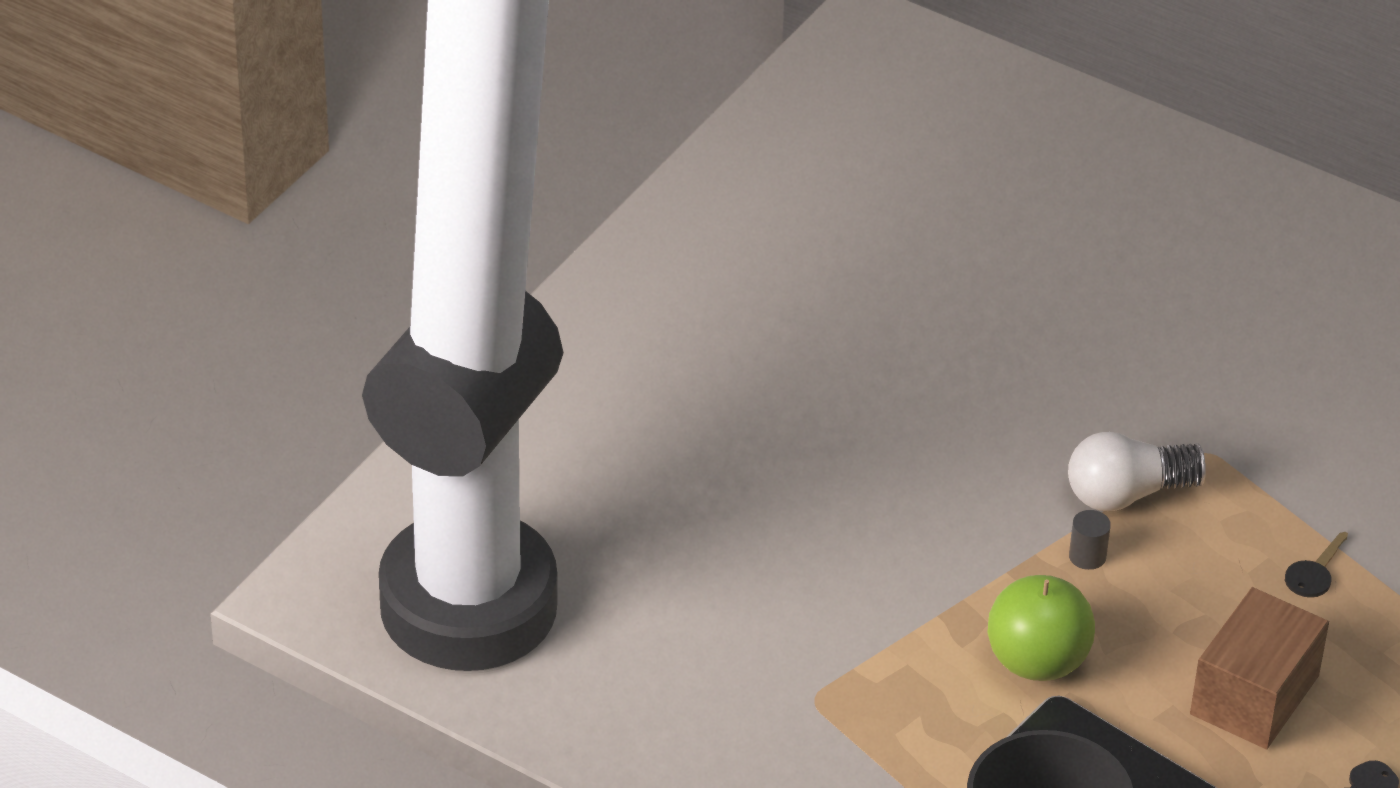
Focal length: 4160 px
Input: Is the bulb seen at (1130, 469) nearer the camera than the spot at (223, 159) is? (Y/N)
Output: Y
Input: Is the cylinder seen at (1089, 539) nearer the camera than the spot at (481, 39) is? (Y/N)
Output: N
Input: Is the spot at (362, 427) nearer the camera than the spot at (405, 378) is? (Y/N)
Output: N
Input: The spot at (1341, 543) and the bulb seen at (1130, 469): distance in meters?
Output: 0.13m
